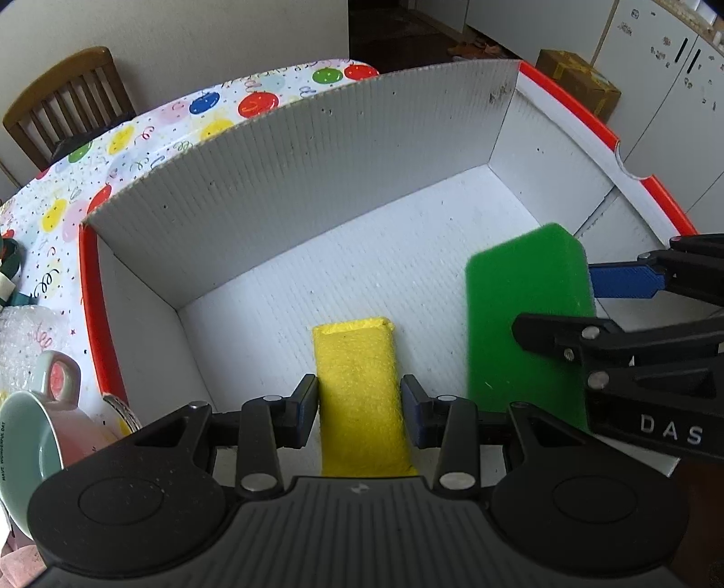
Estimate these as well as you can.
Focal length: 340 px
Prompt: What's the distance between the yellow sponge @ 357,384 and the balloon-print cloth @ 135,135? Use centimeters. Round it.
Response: 38 centimetres

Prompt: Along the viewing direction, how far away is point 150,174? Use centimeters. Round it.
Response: It's roughly 13 centimetres from the lens.

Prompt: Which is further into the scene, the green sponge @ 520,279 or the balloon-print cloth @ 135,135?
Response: It would be the balloon-print cloth.

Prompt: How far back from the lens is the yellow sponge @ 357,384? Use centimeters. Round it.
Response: Depth: 15 centimetres.

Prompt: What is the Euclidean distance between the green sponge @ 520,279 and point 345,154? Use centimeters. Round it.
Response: It comes to 12 centimetres.

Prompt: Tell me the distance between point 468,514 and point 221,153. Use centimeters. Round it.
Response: I'd say 16 centimetres.

